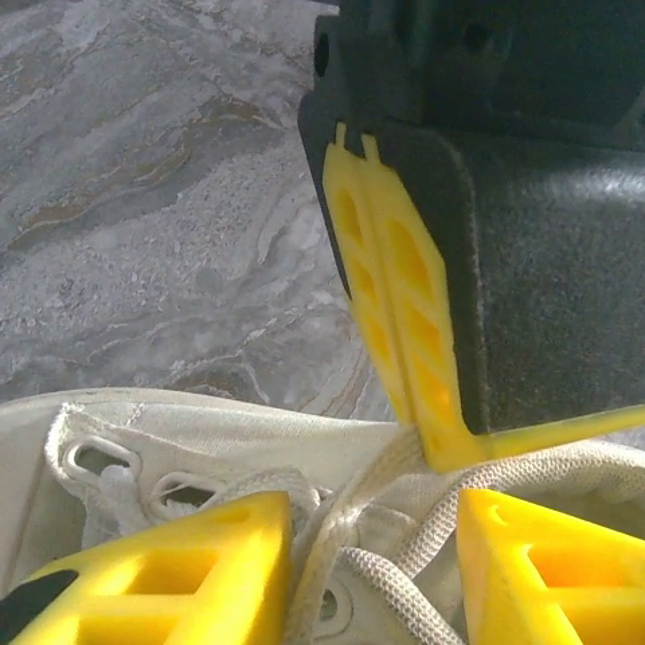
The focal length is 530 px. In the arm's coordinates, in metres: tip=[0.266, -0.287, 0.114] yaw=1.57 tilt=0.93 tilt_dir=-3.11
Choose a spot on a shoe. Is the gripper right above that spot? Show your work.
Shoe: at (83, 469)
Going straight down, the gripper lands at: (377, 532)
Offset right in the picture: about -0.080 m
Offset up in the picture: about 0.017 m
Picture right, in the arm's axes = (cos(yaw), sin(yaw)) = (cos(1.57), sin(1.57)) = (0.001, 1.000)
Picture up, in the arm's axes = (-sin(yaw), cos(yaw)) = (-1.000, 0.001)
Move = offset right * picture right + offset up * picture up = -0.080 * (0.001, 1.000) + 0.017 * (-1.000, 0.001) = (-0.017, -0.080) m
Target = tip + move = (0.266, -0.287) + (-0.017, -0.080) = (0.249, -0.367) m
Distance to move = sqrt((-0.017)^2 + (-0.080)^2) = 0.082 m
Lined up (within 0.02 m)? 0.082 >= 0.02, so no
